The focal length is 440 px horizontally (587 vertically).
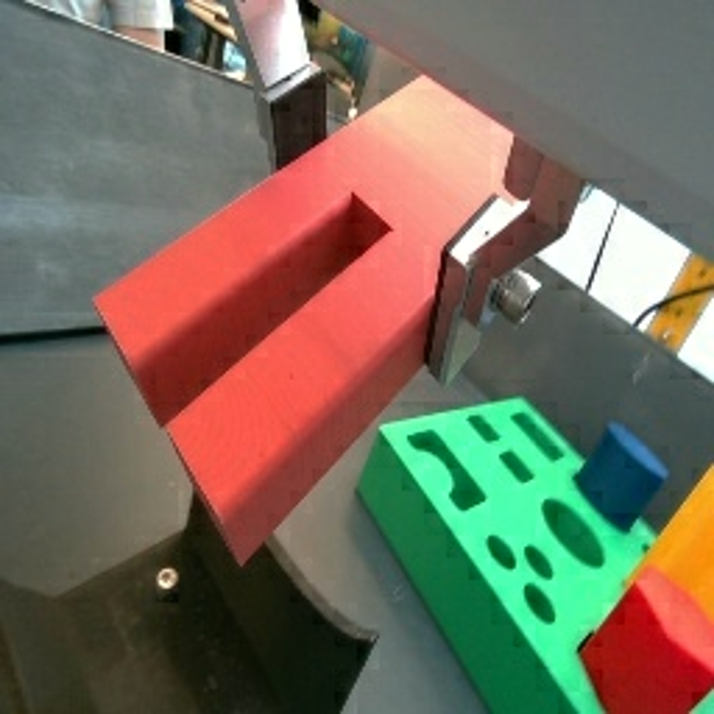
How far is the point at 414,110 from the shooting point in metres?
0.158

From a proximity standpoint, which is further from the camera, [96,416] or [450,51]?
[96,416]

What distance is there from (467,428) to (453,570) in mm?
123

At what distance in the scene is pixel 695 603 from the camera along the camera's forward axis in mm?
241

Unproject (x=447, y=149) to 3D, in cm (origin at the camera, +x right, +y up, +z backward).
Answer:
(3.4, 5.3, -14.8)

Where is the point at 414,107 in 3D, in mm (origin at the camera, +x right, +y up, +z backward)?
(24, 69, -159)

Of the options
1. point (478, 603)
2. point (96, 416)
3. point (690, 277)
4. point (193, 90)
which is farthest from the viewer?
point (690, 277)

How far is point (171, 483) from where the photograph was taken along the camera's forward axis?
11.28 inches

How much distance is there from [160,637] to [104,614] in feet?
0.091

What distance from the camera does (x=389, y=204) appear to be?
13.6cm

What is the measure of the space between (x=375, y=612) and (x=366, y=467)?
0.086 meters

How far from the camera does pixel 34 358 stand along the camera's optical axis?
0.309m

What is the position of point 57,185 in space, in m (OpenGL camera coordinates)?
(-0.232, 0.102, -0.343)

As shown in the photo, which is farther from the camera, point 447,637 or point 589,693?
point 447,637

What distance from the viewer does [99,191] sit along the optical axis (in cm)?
36.5

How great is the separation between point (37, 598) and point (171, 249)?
15.4cm

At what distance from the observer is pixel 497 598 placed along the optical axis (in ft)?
0.859

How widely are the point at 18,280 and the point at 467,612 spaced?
14.10 inches

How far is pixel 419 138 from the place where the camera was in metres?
0.151

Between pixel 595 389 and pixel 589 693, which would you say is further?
pixel 595 389

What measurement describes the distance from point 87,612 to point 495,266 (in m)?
0.220

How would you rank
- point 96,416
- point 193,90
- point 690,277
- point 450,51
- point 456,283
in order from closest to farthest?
point 450,51, point 456,283, point 96,416, point 193,90, point 690,277

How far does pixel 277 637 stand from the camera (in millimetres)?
212
